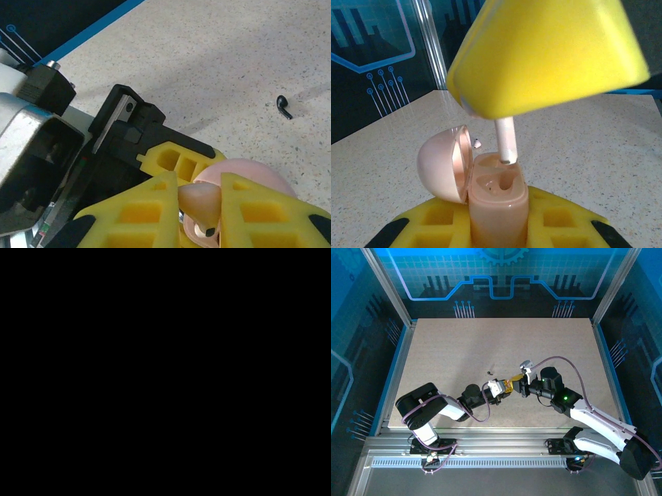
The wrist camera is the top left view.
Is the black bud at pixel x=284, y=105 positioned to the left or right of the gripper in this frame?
Right.
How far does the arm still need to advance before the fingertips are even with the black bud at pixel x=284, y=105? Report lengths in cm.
Approx. 22.1 centimetres.
